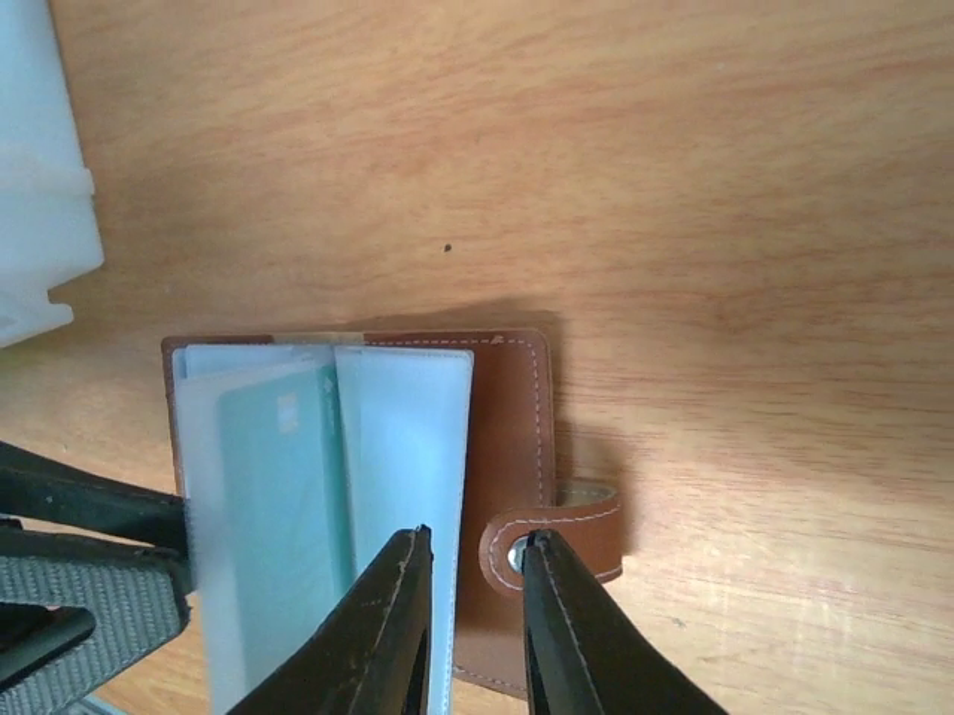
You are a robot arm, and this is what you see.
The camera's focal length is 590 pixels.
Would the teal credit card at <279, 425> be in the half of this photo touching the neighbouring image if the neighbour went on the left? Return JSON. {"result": "yes"}
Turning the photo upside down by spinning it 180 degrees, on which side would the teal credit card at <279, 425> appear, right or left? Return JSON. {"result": "right"}
